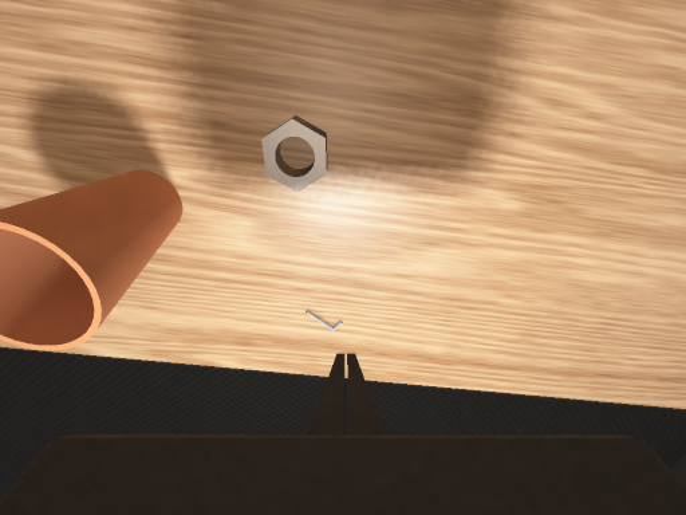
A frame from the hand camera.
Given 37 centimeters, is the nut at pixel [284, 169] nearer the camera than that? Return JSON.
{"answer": true}
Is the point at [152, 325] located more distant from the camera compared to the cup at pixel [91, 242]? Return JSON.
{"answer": true}
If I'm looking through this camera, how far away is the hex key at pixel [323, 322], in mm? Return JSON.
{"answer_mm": 293}
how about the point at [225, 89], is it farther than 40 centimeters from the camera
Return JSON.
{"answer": false}
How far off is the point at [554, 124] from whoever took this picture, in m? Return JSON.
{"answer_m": 0.219}
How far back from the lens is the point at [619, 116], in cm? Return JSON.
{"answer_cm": 21.7}
